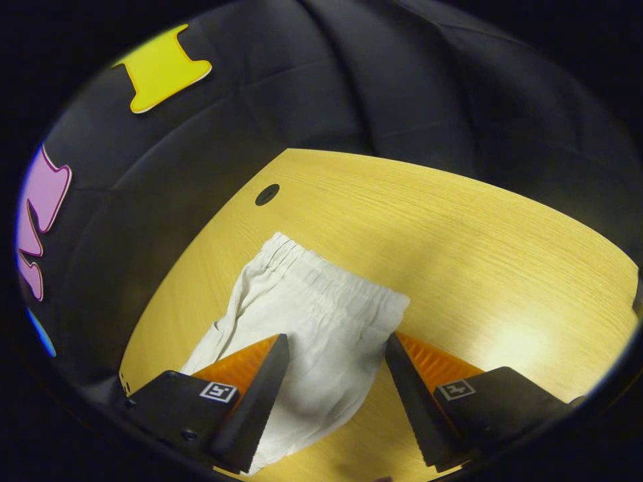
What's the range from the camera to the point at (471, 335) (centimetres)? About 8.9 cm.
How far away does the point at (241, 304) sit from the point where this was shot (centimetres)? About 18.9 cm.
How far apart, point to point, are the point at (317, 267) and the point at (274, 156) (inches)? About 14.8 in.
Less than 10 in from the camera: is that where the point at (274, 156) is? No.
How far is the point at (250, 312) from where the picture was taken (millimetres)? About 179 mm.
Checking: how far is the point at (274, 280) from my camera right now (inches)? About 7.5 in.
